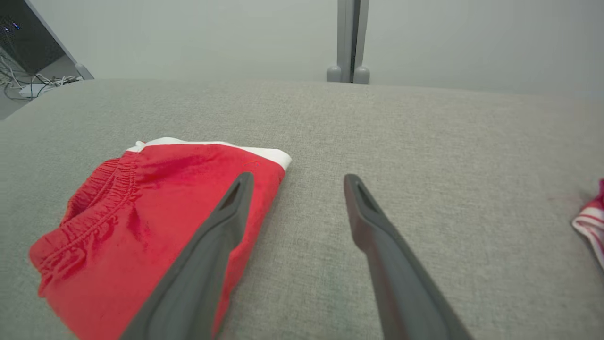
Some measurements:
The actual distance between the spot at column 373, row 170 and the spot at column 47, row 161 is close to 39cm.
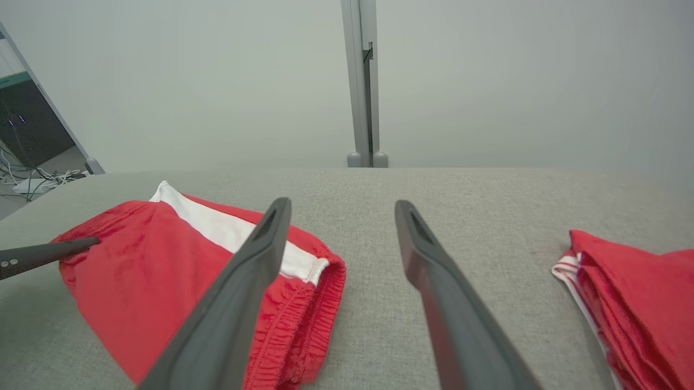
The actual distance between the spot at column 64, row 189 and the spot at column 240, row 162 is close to 39cm.
